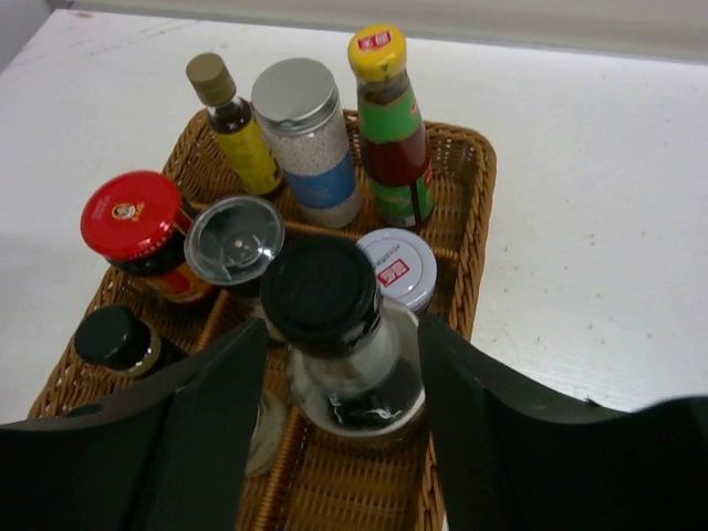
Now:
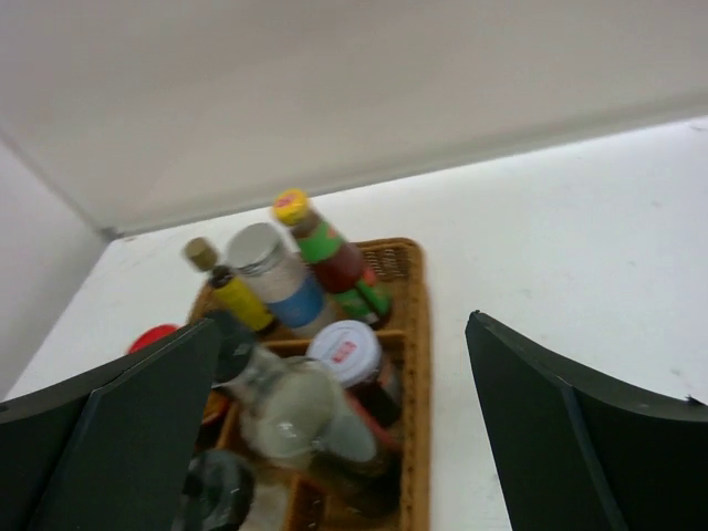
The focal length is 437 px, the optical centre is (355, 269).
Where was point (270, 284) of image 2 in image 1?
[305, 152]
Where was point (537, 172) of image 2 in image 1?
[636, 87]
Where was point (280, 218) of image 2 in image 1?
[358, 66]
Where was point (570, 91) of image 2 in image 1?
out of view
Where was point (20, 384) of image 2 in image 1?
out of view
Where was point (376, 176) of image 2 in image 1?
[431, 28]
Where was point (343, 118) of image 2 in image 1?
out of view
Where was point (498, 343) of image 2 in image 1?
on the gripper
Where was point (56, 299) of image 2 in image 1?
out of view
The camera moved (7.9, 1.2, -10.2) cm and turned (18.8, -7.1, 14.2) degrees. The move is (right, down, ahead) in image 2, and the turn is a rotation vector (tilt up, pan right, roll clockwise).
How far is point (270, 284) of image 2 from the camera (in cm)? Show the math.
Same point in image 1: (305, 152)
Lens distortion: small
Without the rotation = (305, 152) rotated by (-18.8, 7.1, -14.2) degrees = (351, 306)
Shift in x = 351 - 270 = 81 px
Pixels from centre = 351 - 355 = -4 px
Depth = (focal length * move right - pixels from centre * move ahead) / shift = (437 * 7.9 - (-4) * (-10.2)) / 81 = (3452.3 - 40.8) / 81 = 3411.5 / 81 = 42.1 cm
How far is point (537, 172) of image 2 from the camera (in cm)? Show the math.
Same point in image 1: (636, 87)
Lens distortion: small
Without the rotation = (636, 87) rotated by (-18.8, 7.1, -14.2) degrees = (647, 164)
Shift in x = 647 - 537 = 110 px
Pixels from centre = 647 - 355 = 292 px
Depth = (focal length * move right - pixels from centre * move ahead) / shift = (437 * 7.9 - 292 * (-10.2)) / 110 = (3452.3 - (-2978.4)) / 110 = 6430.7 / 110 = 58.5 cm
